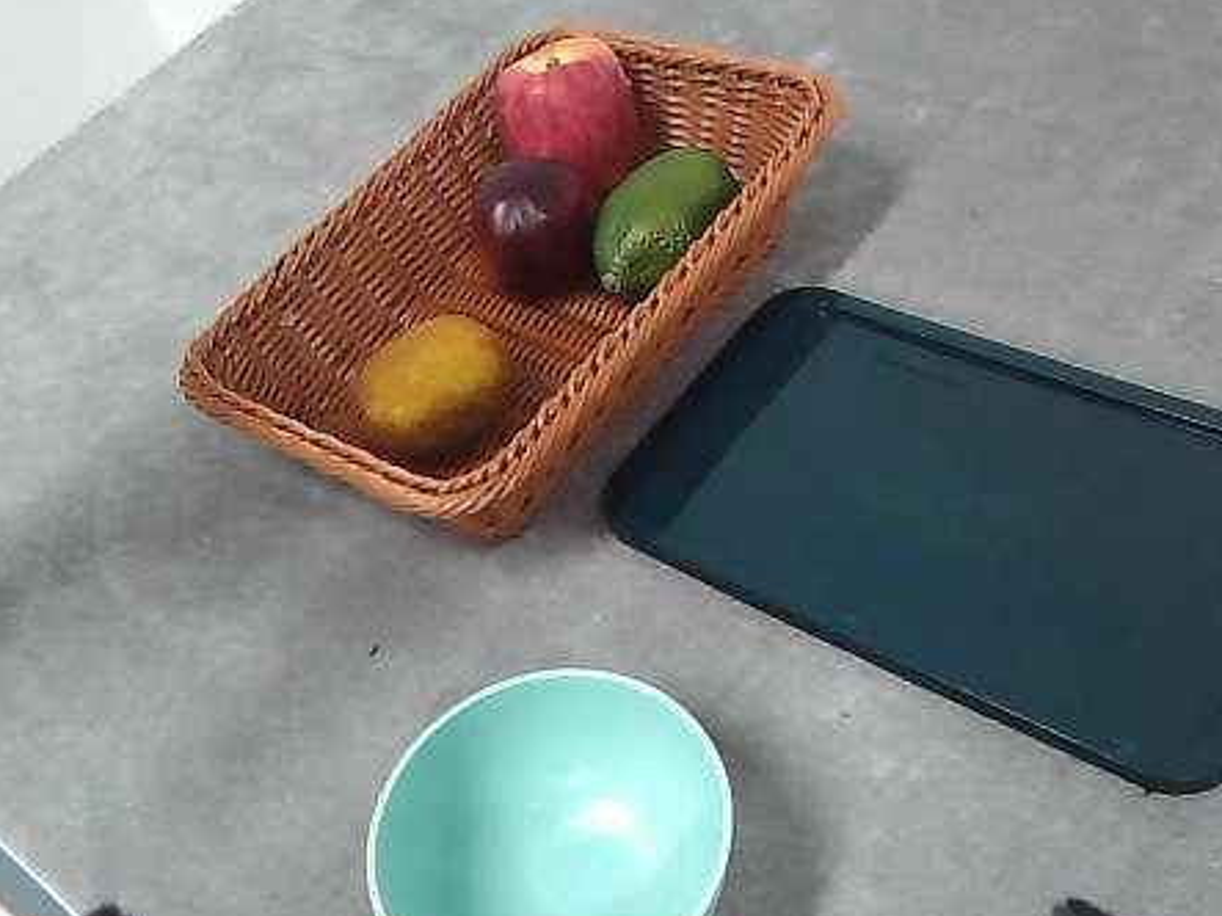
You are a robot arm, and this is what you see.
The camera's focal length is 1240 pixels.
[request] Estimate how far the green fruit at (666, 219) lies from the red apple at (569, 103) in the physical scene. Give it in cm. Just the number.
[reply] 8.8
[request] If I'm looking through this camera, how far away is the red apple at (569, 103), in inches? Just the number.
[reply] 23.1
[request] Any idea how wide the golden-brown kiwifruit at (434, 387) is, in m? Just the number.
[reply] 0.071
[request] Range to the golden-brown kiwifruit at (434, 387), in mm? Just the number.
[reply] 531
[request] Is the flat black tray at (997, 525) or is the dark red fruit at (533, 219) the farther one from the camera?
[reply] dark red fruit
